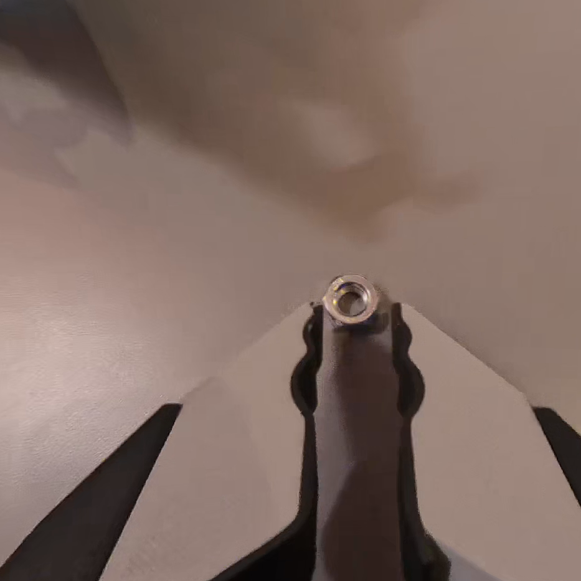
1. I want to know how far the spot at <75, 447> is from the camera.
About 0.163m
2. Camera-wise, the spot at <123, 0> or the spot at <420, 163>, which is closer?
The spot at <420, 163>
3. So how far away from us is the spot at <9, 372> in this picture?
About 0.175m
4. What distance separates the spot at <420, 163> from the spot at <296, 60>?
About 0.063m
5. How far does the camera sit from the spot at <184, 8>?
About 0.218m
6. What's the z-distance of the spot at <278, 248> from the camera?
About 0.176m
